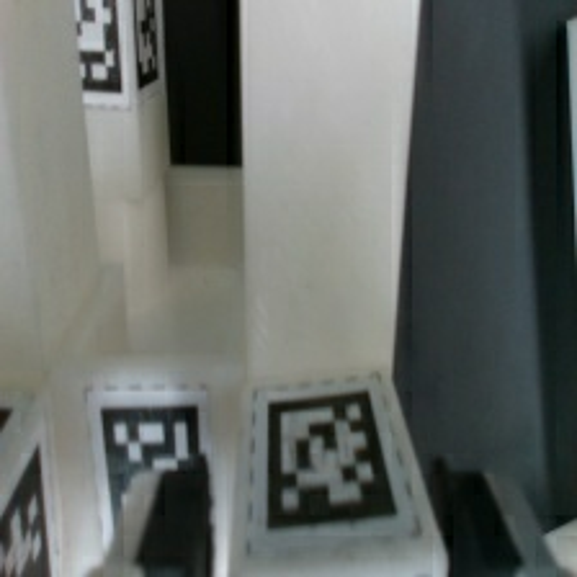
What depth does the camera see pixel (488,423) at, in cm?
20.8
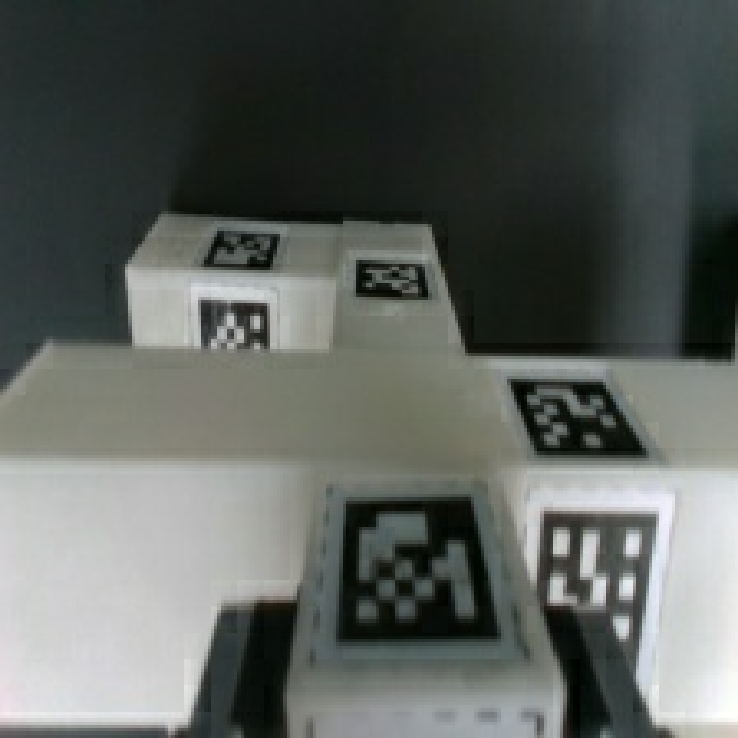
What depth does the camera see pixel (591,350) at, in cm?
19.2
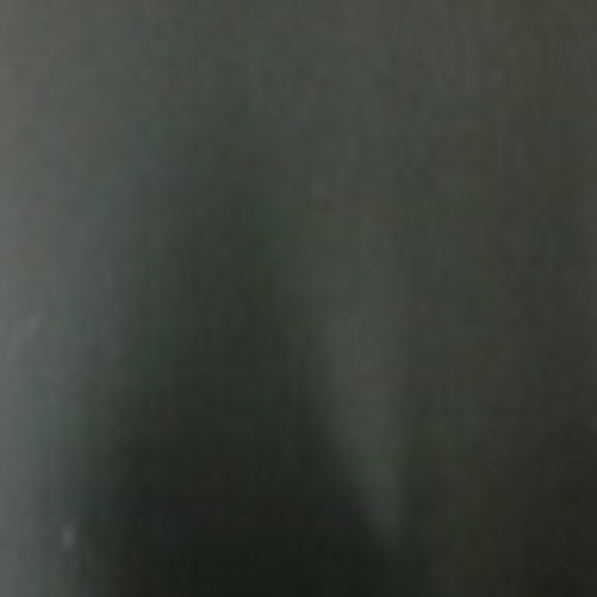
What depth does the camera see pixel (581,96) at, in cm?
8.0
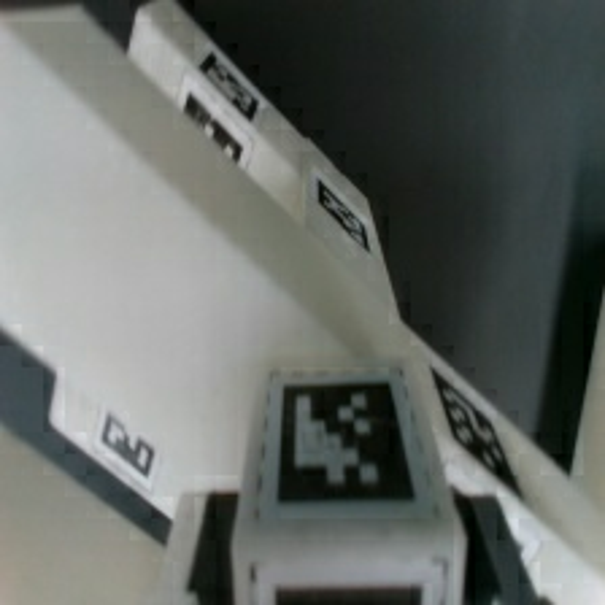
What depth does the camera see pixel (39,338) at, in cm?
9.6
